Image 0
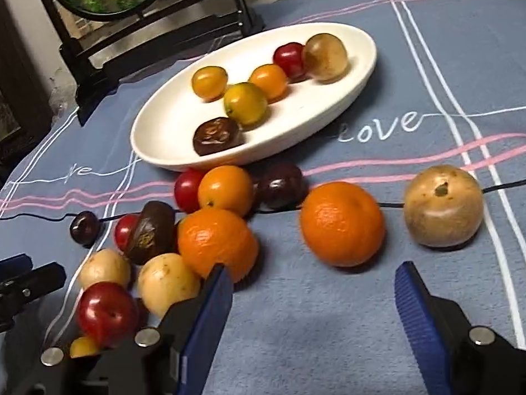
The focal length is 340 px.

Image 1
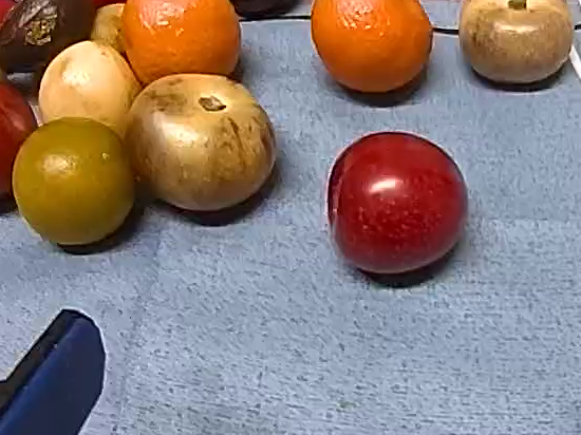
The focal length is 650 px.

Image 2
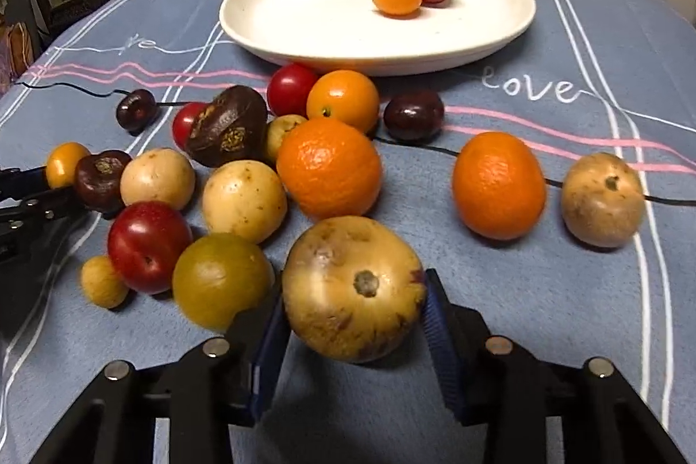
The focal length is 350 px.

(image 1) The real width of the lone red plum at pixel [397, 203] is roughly 1.4 inches.
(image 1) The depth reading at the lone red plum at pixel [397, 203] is 6.3 inches.
